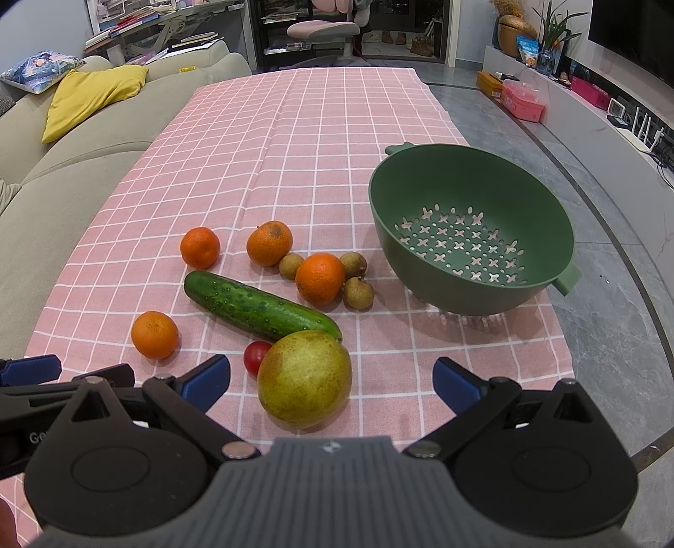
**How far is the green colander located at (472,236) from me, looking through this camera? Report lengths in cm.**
33 centimeters.

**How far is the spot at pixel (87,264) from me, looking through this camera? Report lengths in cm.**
35 centimeters.

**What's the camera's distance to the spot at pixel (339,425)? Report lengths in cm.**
22 centimeters.

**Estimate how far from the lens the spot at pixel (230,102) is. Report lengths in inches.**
26 inches.

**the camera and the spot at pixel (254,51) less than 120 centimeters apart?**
No.

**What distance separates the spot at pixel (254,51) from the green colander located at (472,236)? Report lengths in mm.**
2667 millimeters.

